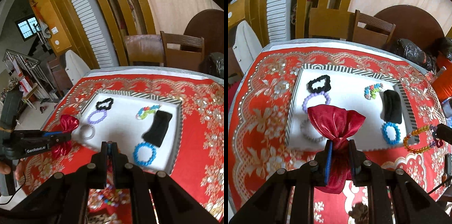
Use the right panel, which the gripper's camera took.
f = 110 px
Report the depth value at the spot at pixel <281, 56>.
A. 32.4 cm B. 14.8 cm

A

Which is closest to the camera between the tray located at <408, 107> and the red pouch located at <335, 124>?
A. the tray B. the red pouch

B

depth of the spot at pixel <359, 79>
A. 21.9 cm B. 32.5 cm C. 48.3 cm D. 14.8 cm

B

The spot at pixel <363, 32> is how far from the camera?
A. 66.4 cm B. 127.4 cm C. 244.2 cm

A

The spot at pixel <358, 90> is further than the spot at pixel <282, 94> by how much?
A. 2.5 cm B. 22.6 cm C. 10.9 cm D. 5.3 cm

D

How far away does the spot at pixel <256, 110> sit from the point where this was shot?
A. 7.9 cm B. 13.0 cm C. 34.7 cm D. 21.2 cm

D

